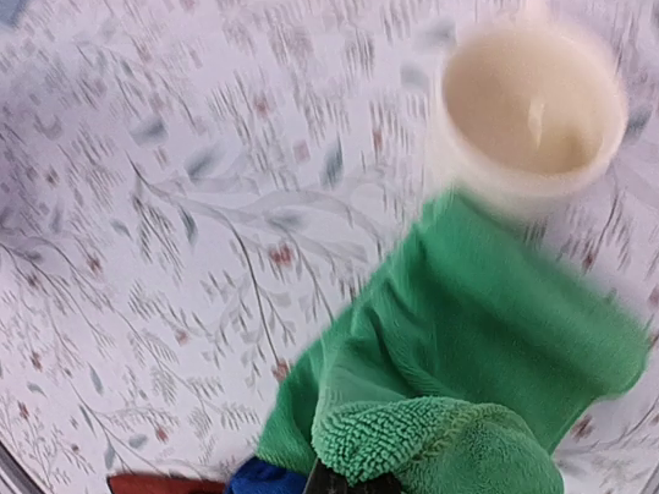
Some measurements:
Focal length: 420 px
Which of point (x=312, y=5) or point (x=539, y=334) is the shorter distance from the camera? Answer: Point (x=539, y=334).
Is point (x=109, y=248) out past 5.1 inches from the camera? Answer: Yes.
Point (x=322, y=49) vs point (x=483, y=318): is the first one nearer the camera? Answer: No.
